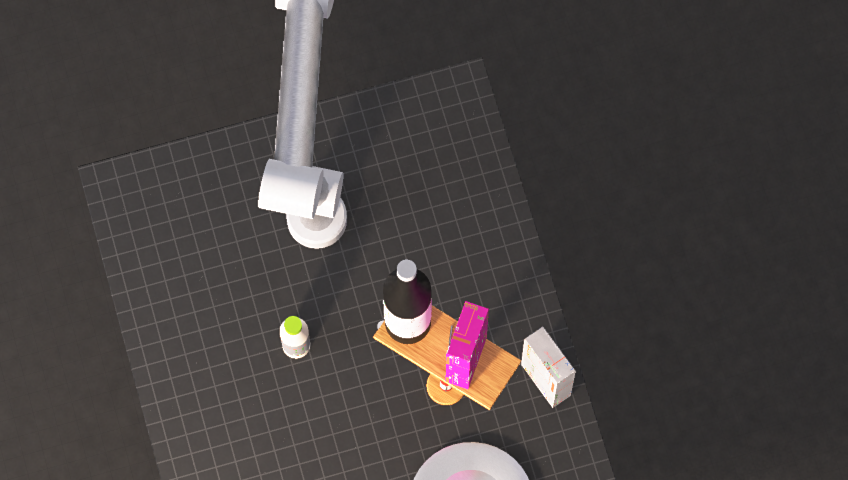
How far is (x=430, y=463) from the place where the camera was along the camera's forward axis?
4677mm

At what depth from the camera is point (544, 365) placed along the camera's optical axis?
4.568 metres

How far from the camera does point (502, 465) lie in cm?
467.8

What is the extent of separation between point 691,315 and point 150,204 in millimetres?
1264

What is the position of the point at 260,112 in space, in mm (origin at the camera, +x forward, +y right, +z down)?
(5679, -337, -263)

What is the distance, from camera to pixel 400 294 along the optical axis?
14.070 ft

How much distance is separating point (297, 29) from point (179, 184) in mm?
519

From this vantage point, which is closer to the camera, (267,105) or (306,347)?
(306,347)

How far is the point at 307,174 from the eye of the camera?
14.139 ft

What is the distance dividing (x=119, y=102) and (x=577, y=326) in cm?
105.3

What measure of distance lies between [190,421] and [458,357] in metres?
0.623

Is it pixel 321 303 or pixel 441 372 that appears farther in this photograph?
pixel 321 303

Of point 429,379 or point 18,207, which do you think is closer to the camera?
point 429,379

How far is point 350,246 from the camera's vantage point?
4.807m

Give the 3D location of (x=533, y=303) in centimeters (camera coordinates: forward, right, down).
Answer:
(477.6, 19.0, 11.0)

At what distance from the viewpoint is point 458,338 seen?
169.93 inches

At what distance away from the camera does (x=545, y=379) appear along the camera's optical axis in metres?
4.627
